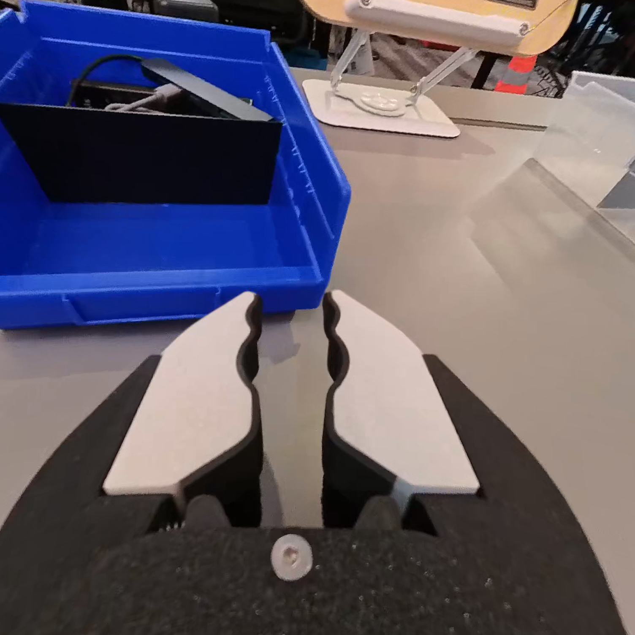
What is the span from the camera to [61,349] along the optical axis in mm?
197

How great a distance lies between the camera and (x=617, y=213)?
1.387 ft

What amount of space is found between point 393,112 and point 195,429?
0.579 metres

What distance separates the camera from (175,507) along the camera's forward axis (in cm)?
6.1

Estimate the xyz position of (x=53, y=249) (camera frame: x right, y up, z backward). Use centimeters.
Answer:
(-19.6, 5.0, -23.9)

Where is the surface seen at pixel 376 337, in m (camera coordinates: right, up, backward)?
(0.017, -0.006, -0.101)

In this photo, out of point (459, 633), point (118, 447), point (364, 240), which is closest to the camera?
point (459, 633)

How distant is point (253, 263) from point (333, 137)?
27.8 centimetres

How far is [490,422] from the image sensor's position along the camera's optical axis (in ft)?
0.252

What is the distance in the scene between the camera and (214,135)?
10.23 inches

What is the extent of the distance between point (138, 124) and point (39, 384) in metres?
0.188

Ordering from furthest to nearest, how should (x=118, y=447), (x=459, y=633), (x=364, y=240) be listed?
(x=364, y=240) → (x=118, y=447) → (x=459, y=633)

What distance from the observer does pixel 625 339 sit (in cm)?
30.2

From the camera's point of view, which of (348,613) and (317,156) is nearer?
(348,613)

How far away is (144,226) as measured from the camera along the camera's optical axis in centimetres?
27.3

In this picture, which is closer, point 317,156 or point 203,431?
point 203,431

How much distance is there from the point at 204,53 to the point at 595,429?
0.458m

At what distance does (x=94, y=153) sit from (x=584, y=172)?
1.784 feet

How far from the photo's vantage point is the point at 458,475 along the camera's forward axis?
6.5 cm

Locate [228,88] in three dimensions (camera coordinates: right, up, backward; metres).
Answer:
(-0.097, 0.242, -0.357)

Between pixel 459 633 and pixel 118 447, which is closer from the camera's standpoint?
pixel 459 633

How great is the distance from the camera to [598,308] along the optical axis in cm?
32.2

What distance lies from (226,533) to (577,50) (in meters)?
5.619
